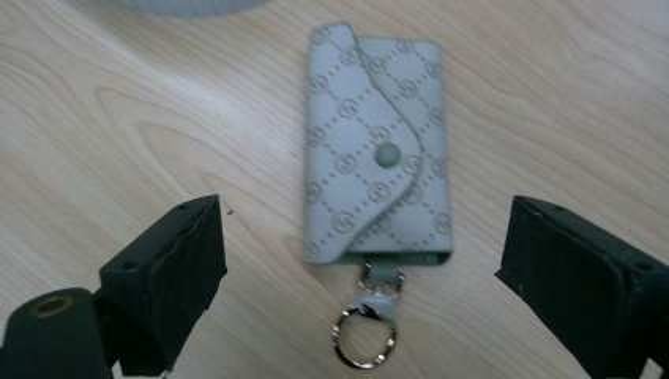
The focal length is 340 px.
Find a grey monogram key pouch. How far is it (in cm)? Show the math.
Pixel: (377, 177)
Edges: (308, 143), (445, 143)
Size in pixels = 445 - 308 = 137 px
Real size: about 6.1 cm
Distance = focal length * real size / size in pixels = 340 * 6.1 / 137 = 15.1 cm
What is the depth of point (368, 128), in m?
0.14
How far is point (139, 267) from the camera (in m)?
0.06
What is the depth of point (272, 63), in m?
0.17
